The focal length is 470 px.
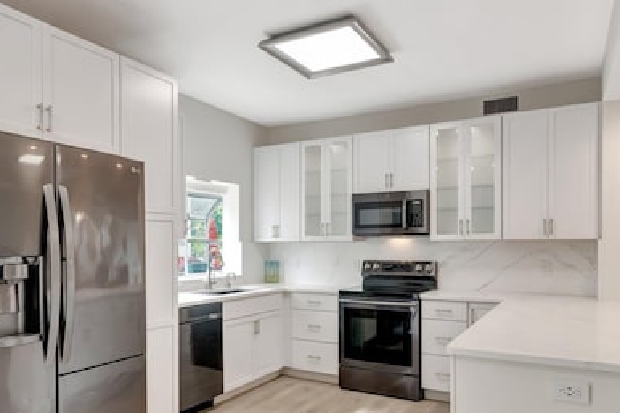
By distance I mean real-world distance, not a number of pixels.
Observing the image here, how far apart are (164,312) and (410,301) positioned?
1970 mm

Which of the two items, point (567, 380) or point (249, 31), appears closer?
point (567, 380)

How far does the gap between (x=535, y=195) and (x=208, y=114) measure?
9.47ft

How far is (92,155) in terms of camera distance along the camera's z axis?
7.49ft

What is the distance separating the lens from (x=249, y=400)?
3.72 m

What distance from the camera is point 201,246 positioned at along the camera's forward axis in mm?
4440

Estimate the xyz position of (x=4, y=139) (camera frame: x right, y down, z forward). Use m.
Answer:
(-1.24, -0.27, 1.94)

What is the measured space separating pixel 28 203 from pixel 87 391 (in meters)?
0.90

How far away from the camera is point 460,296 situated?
12.2ft

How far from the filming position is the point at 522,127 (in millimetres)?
3763

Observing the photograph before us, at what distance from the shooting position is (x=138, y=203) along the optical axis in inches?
98.4

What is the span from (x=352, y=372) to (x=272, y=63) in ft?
8.55

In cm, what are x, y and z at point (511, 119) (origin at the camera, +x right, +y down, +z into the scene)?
(161, -68, 381)

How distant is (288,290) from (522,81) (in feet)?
8.75

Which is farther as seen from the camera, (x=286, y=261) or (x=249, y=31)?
(x=286, y=261)

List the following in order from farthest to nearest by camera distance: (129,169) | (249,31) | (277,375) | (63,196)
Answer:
(277,375) > (249,31) > (129,169) > (63,196)

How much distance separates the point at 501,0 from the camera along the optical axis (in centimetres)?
259

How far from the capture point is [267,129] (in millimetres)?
5233

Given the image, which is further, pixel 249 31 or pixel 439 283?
pixel 439 283

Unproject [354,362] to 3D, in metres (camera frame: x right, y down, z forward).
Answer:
(0.39, 1.38, 3.99)

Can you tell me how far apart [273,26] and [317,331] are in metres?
2.63

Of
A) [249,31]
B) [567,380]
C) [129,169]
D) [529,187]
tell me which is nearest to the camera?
[567,380]

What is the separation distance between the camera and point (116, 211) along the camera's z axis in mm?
2356
